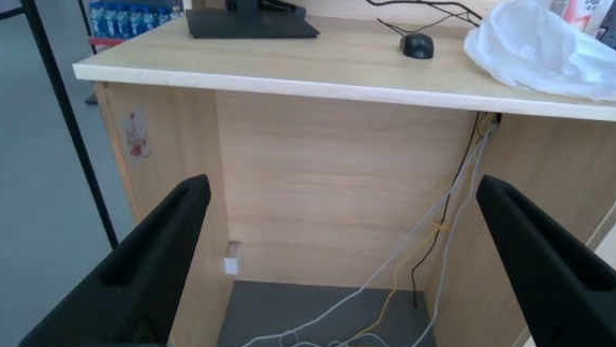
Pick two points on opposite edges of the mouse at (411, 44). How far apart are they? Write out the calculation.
Real size ≈ 5.5 cm
Edges: (399, 43), (433, 47)
Size in the image = √((433 − 399)² + (47 − 43)²) = 34 px
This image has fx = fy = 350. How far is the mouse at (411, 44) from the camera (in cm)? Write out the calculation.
Depth = focal length × real size / size in the image = 350 × 5.5 / 34 = 56.6 cm
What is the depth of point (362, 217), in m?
1.12
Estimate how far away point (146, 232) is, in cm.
9.8
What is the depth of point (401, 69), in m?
0.50
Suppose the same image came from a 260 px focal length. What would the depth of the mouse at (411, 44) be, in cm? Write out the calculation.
Depth = focal length × real size / size in the image = 260 × 5.5 / 34 = 42.1 cm
